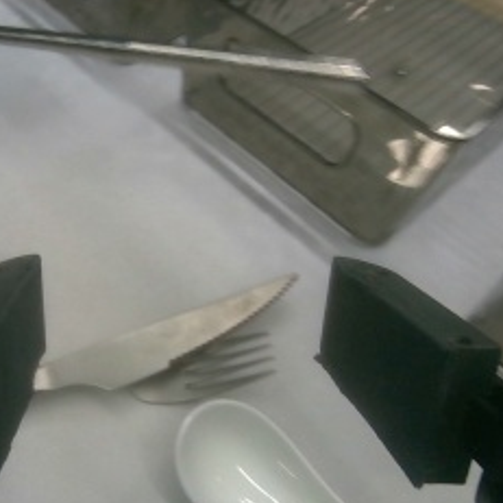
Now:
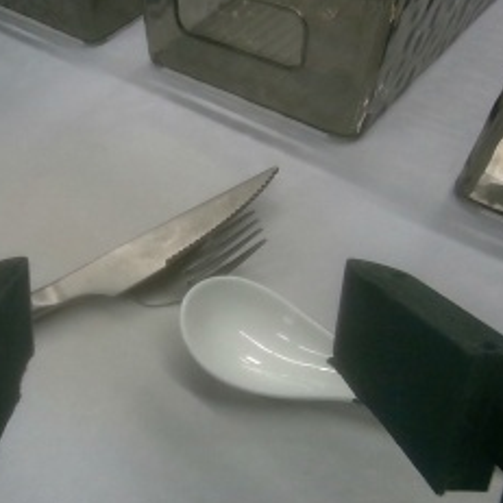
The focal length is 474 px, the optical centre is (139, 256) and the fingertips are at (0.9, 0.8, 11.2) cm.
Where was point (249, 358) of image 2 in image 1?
[247, 500]
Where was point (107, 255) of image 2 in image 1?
[109, 342]
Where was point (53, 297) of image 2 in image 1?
[46, 381]
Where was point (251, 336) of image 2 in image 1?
[249, 475]
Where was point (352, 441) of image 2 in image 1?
out of view
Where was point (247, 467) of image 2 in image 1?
out of view
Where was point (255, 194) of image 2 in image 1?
[270, 301]
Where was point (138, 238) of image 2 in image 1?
[143, 328]
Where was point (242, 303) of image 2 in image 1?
[242, 433]
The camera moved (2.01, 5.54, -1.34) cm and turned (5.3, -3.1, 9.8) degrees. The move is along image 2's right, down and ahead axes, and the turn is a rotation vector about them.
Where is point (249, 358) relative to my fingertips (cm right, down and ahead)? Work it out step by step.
In image 1: (247, 500)
Lens distortion: small
With the camera's turn undone = (247, 500) rotated by (-5.3, 3.1, -9.8) degrees = (328, 537)
Parallax in y = 537 - 358 = 179 px
Pixels from centre = 537 - 256 = 281 px
Depth = (focal length * move down - pixels from centre * move ahead) / parallax = (474 * 5.54 - 281 * (-1.34)) / 179 = (2625.96 - (-376.54)) / 179 = 3002.5 / 179 = 16.8 cm
Right of the camera = (x - centre x) * depth / focal length = (249 - 139) * 16.8 / 474 = 3.9 cm
Down from the camera = (y - centre y) * depth / focal length = (358 - 256) * 16.8 / 474 = 3.6 cm
Offset = (right, down, depth) - fingertips = (3.9, 3.6, 16.8) - (0.9, 0.8, 11.2) = (3.0, 2.8, 5.6) cm
If I closed now, would that point be between the fingertips? no
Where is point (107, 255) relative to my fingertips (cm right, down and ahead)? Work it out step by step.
In image 1: (109, 342)
Lens distortion: small
With the camera's turn undone = (109, 342) rotated by (-5.3, 3.1, -9.8) degrees = (153, 390)
Parallax in y = 390 - 255 = 135 px
Pixels from centre = 390 - 256 = 134 px
Depth = (focal length * move down - pixels from centre * move ahead) / parallax = (474 * 5.54 - 134 * (-1.34)) / 135 = (2625.96 - (-179.56)) / 135 = 2805.52 / 135 = 20.8 cm
Right of the camera = (x - centre x) * depth / focal length = (107 - 139) * 20.8 / 474 = -1.4 cm
Down from the camera = (y - centre y) * depth / focal length = (255 - 256) * 20.8 / 474 = 0.0 cm
Offset = (right, down, depth) - fingertips = (-1.4, 0.0, 20.8) - (0.9, 0.8, 11.2) = (-2.3, -0.8, 9.6) cm
If I closed now, would that point be between the fingertips? no
